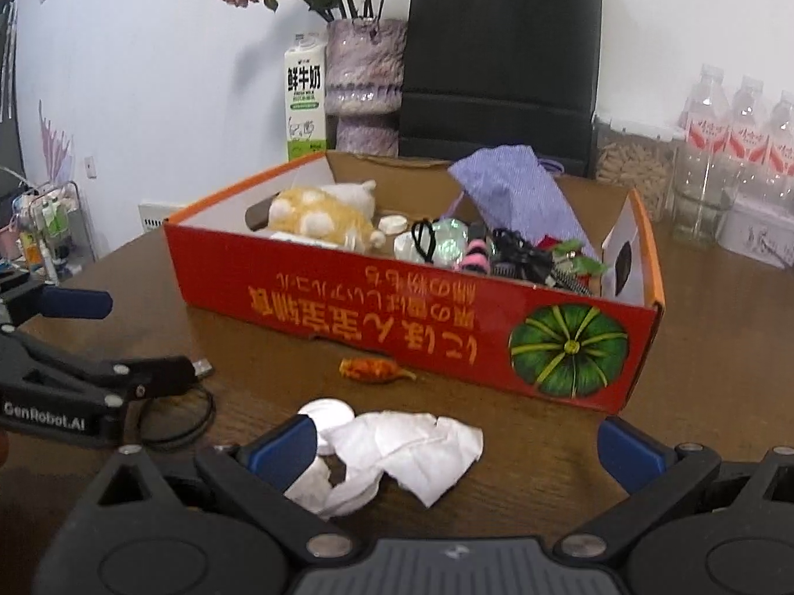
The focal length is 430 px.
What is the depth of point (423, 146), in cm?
55.9
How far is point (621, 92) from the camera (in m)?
0.529
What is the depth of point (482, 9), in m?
0.444
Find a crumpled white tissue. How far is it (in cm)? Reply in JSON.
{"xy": [399, 450], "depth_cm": 17.4}
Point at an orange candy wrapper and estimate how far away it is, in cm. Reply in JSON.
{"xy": [373, 370], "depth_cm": 23.1}
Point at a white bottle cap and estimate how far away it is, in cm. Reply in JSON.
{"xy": [327, 415], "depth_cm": 20.2}
